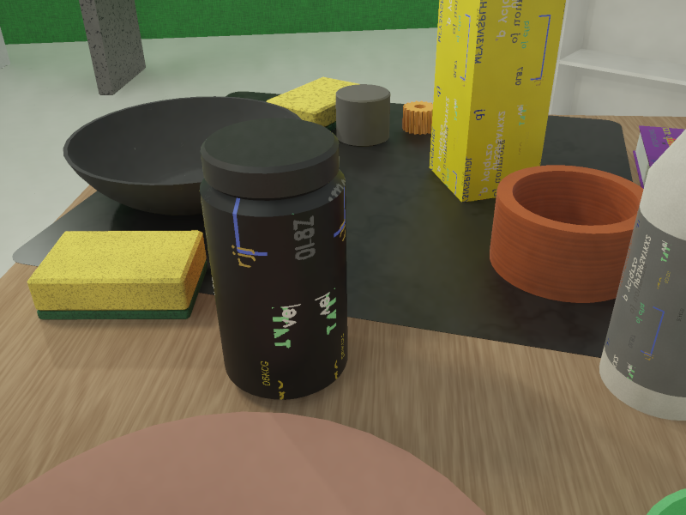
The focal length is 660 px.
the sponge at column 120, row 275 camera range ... 38 cm
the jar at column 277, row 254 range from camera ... 28 cm
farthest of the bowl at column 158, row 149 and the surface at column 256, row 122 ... the bowl at column 158, row 149
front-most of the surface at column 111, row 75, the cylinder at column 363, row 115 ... the cylinder at column 363, row 115
